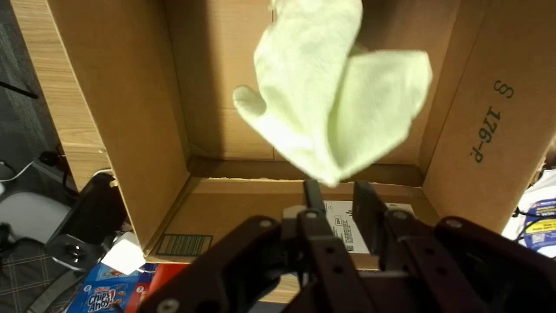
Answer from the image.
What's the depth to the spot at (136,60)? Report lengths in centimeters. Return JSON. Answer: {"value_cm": 40.4}
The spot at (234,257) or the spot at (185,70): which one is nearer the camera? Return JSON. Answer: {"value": "spot at (234,257)"}
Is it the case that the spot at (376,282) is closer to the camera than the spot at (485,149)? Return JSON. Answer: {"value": true}
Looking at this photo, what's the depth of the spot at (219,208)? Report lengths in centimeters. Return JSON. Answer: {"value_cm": 51.8}
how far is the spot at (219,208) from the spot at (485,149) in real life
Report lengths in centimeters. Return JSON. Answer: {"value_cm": 38.9}
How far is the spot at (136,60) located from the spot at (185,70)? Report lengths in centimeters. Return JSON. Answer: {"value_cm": 15.5}
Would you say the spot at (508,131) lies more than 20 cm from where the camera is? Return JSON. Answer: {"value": true}
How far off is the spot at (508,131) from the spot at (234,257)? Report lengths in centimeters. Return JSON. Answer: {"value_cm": 38.9}
